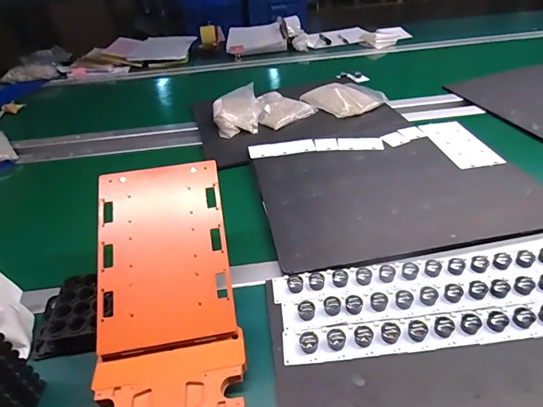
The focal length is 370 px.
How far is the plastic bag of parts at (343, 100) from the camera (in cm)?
98.7
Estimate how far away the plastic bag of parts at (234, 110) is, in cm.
92.0
